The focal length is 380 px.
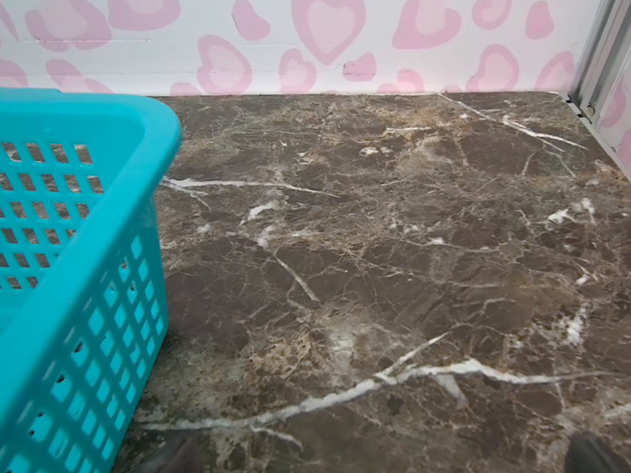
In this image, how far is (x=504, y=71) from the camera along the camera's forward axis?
1.319 feet

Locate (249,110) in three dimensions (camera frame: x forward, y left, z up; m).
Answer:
(0.383, 0.059, 0.113)

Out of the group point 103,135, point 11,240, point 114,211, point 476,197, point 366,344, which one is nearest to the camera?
point 114,211

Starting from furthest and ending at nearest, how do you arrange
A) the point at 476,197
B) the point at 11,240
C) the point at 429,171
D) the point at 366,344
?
the point at 429,171 > the point at 476,197 > the point at 11,240 > the point at 366,344

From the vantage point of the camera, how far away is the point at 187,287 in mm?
241

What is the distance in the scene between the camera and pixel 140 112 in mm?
173

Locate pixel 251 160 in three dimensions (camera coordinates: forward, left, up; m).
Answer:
(0.327, 0.049, 0.059)

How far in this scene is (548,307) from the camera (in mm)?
204

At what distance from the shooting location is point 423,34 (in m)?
0.388

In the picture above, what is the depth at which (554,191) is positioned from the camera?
0.884ft

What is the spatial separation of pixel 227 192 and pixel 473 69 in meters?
0.300

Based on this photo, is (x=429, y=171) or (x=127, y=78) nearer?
(x=429, y=171)

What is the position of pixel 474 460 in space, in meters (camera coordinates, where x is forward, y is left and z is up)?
(0.159, -0.071, -0.094)

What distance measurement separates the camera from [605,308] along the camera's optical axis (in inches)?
7.86

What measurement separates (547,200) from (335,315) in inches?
7.21

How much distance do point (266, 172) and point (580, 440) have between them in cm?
27.0

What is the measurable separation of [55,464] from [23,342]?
53 millimetres

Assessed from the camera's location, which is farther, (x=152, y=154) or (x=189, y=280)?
(x=189, y=280)

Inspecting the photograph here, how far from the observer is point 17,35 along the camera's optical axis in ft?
1.408

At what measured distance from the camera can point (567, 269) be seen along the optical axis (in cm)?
22.0

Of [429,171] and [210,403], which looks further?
[429,171]

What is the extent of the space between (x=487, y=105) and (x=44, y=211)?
0.357 metres

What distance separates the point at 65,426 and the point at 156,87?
1.272 feet
